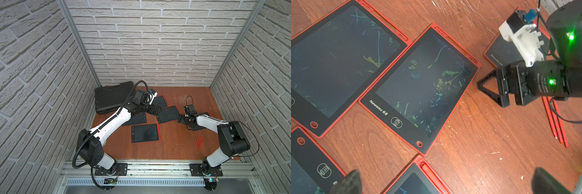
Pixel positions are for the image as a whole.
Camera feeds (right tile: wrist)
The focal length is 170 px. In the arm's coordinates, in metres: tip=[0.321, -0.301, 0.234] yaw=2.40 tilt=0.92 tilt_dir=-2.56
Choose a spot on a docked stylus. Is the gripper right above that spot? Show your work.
Docked stylus: pixel (443, 191)
Going straight down, the gripper lands at: (406, 162)
Offset right in the picture ~ 0.065 m
Offset up in the picture ~ -0.041 m
Picture right, in the arm's axes = (cos(yaw), sin(yaw)) = (cos(2.40), sin(2.40)) = (-0.737, 0.675)
Picture up, in the arm's axes = (-sin(yaw), cos(yaw)) = (-0.675, -0.737)
Move = offset right * picture right + offset up * picture up = 0.065 * (-0.737, 0.675) + (-0.041) * (-0.675, -0.737) = (-0.020, 0.074) m
New position = tip + move = (0.321, -0.301) + (-0.020, 0.074) = (0.301, -0.227) m
Distance to move = sqrt((-0.020)**2 + 0.074**2) = 0.077 m
Lined up (within 0.02 m)? 0.077 >= 0.02, so no
